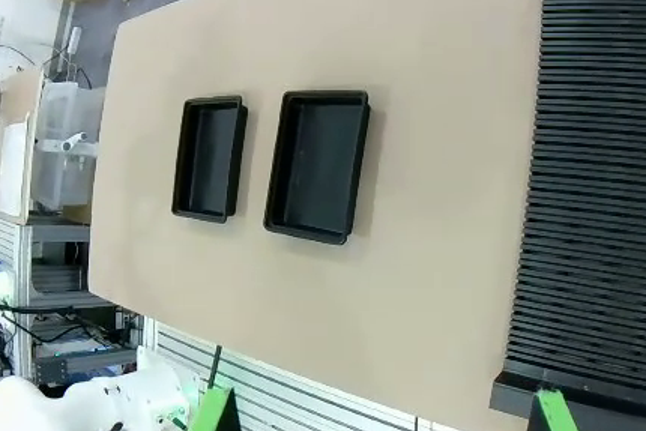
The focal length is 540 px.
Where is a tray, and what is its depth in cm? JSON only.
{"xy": [323, 123], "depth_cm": 69.7}
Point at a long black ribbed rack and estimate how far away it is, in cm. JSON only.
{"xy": [621, 146], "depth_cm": 47.0}
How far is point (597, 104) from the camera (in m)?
0.484
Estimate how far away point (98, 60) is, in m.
2.796
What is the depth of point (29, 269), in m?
1.764
